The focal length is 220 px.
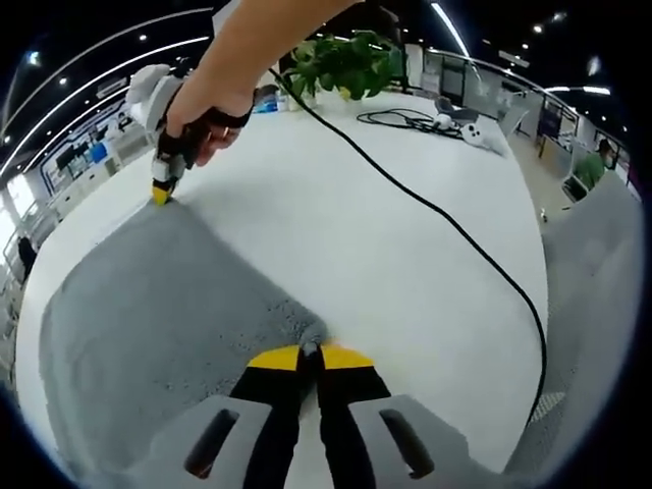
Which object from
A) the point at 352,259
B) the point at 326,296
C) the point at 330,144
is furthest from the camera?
the point at 330,144

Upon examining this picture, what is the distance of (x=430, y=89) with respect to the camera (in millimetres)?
4151

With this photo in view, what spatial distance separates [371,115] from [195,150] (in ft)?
1.806

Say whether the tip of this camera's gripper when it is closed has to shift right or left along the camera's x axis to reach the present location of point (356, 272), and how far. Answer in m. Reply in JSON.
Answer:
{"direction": "right", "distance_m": 0.030}

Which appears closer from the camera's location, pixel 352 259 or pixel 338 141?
pixel 352 259

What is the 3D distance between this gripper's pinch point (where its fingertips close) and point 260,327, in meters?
0.035

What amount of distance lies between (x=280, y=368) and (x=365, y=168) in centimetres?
27.5

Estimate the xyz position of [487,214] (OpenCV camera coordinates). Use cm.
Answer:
(20.7, -4.3, 20.5)

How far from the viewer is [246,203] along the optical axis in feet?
0.795

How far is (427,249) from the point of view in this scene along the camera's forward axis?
174 millimetres

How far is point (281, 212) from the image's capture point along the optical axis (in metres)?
0.223

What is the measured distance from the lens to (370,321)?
0.440ft

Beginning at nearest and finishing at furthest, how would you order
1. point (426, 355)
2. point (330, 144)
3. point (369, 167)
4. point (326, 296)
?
1. point (426, 355)
2. point (326, 296)
3. point (369, 167)
4. point (330, 144)

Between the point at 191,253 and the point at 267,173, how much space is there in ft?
0.557

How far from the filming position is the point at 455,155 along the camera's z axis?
337mm

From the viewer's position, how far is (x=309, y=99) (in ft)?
1.970

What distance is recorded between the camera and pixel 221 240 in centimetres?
19.5

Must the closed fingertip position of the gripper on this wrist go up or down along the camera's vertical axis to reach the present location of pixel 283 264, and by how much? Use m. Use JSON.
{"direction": "up", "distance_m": 0.038}

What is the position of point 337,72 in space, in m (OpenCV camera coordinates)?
(0.051, -0.496, 0.457)

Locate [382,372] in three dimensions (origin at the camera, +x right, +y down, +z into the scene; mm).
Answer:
(37, 73, 109)

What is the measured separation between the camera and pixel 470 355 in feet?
0.346

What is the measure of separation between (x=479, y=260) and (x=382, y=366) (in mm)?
134

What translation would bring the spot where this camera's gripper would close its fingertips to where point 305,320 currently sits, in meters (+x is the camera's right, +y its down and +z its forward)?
(-0.007, -0.005, 0.007)

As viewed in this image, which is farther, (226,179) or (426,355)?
(226,179)

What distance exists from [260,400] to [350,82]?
0.663 m

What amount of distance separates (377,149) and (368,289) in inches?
11.33

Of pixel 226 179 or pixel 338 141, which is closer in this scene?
pixel 226 179
